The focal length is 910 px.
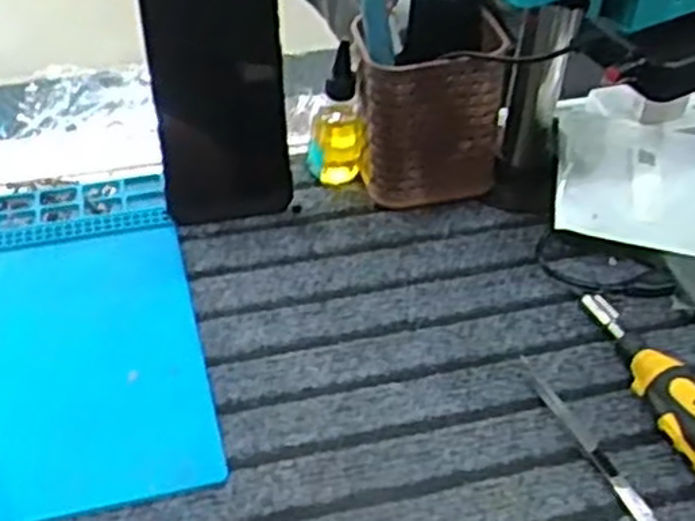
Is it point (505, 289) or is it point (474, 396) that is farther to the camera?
point (505, 289)

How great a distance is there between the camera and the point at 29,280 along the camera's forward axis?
54.9 cm

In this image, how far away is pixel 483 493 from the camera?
448 millimetres

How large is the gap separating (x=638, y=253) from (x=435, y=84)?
0.547 ft

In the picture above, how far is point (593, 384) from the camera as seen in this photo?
1.649 ft

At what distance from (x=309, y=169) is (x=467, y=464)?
0.255m

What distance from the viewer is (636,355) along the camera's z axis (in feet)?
1.641

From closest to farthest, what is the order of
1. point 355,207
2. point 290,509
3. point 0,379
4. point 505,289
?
point 290,509
point 0,379
point 505,289
point 355,207

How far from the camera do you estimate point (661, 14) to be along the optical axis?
45.9 centimetres

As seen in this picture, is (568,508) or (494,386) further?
(494,386)

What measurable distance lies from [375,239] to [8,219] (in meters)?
0.234

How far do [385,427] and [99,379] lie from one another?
15.6 cm

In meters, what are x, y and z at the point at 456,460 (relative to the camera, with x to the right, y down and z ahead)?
(0.056, 0.102, 0.462)

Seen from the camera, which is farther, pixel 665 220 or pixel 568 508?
pixel 665 220

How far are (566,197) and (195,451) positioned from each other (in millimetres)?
281

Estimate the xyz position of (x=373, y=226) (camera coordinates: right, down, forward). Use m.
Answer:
(0.017, -0.022, 0.595)

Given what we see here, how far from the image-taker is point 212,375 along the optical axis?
0.497 meters

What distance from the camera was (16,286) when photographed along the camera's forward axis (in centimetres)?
54.3

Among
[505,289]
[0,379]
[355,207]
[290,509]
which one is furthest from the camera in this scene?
[355,207]

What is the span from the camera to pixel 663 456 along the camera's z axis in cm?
46.4

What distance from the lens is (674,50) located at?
0.494m

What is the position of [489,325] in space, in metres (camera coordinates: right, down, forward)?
(0.083, 0.038, 0.533)

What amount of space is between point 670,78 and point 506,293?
15.3 centimetres
